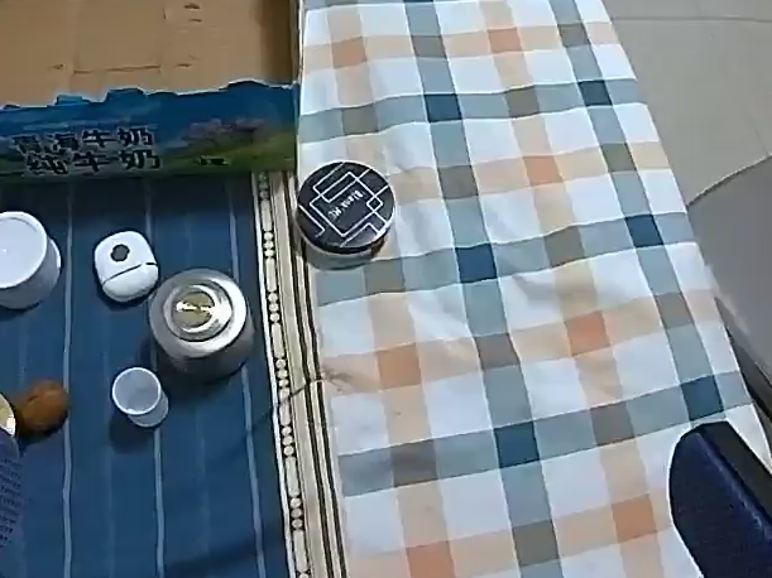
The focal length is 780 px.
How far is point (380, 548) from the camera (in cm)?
46.6
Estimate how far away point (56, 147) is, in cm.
55.4
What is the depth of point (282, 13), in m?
0.687
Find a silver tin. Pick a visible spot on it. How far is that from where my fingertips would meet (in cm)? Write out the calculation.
Where the fingertips would meet: at (351, 417), depth ≈ 12.9 cm
Silver tin: at (199, 313), depth ≈ 50.1 cm
Ahead = object depth - fingertip depth = 50.1 - 12.9 = 37.2 cm
Right of the fingertips ≈ -9.7 cm
Down from the fingertips ≈ 3.6 cm
Total distance = √(ahead² + right² + down²) = √(37.2² + (-9.7)² + 3.6²) = 38.6 cm
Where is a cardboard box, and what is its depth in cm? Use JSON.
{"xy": [86, 28], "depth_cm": 67.8}
